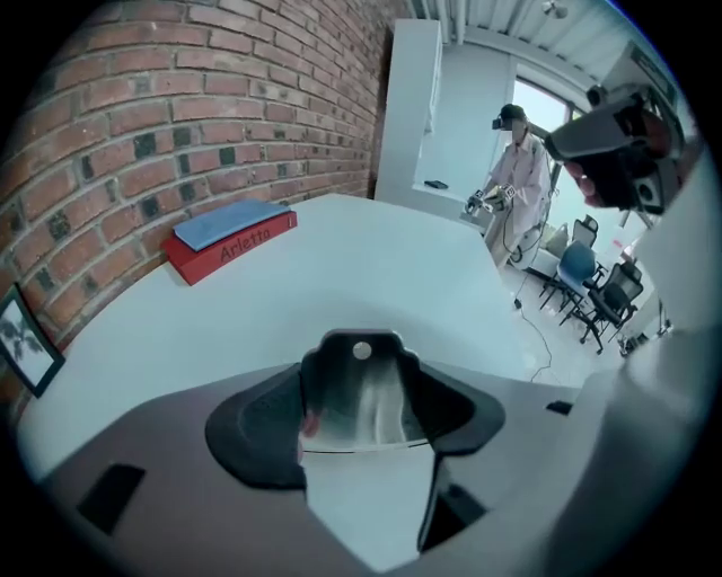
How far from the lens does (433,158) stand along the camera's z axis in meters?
1.720

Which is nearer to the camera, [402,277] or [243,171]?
[402,277]

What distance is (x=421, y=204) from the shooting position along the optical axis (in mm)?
1020

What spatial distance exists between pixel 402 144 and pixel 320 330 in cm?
115.7

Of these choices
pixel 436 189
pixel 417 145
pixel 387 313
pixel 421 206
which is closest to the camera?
pixel 387 313

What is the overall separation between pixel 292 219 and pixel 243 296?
0.740ft

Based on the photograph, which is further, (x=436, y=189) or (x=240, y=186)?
(x=436, y=189)

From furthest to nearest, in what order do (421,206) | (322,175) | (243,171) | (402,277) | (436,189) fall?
(436,189) > (421,206) > (322,175) > (243,171) > (402,277)

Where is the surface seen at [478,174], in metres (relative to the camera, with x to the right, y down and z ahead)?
(1.486, -1.402, 1.659)

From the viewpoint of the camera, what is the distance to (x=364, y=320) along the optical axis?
186 mm

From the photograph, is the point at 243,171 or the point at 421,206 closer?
the point at 243,171

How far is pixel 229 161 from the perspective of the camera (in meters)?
0.287

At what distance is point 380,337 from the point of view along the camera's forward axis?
0.285 feet

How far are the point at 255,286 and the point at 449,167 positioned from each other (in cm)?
245.7

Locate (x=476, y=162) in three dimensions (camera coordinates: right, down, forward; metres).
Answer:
(1.430, -1.516, 1.587)

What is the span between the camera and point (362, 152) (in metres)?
0.844

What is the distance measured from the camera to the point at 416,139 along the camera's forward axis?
31.28 inches

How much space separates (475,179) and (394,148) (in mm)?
1591

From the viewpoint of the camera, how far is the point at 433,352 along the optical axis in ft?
0.527

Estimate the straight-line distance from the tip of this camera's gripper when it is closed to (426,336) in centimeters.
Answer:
9.2

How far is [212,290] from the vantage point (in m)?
0.194

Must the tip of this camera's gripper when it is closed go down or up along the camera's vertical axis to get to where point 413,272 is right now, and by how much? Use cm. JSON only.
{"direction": "up", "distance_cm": 7.5}

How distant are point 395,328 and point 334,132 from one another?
2.632 ft

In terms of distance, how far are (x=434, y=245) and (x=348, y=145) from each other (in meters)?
0.713

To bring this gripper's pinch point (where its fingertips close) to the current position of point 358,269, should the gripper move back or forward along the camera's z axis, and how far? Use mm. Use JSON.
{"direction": "forward", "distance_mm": 149}

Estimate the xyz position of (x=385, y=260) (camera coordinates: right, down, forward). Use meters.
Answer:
(0.042, -0.042, 0.287)

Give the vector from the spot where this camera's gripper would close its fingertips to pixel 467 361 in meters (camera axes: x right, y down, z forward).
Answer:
(0.104, 0.027, 0.043)
